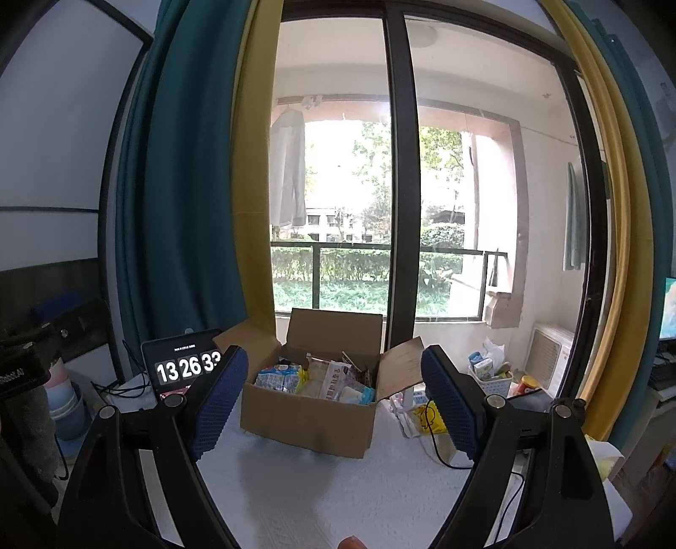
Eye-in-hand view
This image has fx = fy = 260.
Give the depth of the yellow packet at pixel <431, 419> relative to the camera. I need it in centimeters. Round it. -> 45 centimeters.
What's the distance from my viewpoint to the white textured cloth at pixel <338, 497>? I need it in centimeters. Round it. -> 32 centimeters.
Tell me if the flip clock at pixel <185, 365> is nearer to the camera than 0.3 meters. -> No.
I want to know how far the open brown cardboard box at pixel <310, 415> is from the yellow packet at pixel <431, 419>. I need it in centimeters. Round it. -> 25 centimeters.
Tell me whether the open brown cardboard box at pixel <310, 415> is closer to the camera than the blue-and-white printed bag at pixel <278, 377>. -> Yes.
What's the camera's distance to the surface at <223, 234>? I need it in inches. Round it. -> 24 inches.
